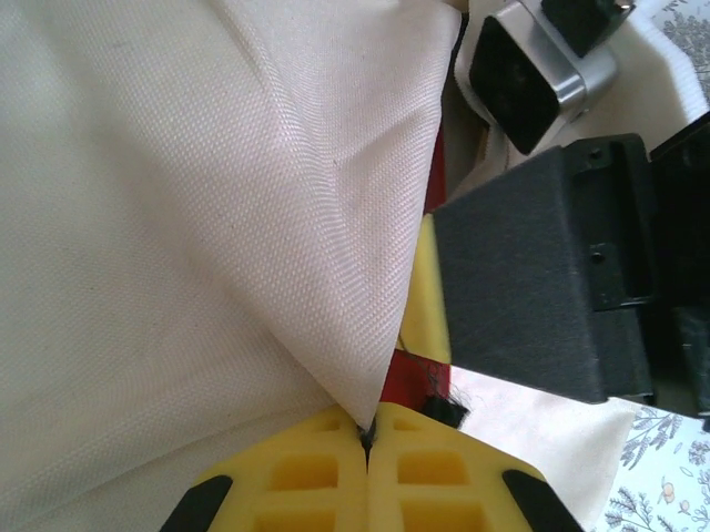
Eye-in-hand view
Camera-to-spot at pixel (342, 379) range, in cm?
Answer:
Estimated at 8.2 cm.
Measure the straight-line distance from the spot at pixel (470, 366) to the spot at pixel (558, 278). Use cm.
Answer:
Around 2.7 cm.
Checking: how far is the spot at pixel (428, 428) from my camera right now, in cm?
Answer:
Close to 7.8 cm.
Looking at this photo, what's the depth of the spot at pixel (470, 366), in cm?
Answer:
That's 9.7 cm.
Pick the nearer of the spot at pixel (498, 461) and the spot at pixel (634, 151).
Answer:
The spot at pixel (498, 461), I think.
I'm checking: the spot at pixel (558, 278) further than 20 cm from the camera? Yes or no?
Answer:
no
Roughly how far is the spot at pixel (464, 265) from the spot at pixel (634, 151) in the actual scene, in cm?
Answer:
Looks like 5.1 cm.
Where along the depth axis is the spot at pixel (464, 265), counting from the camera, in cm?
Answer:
It's roughly 9.9 cm from the lens.
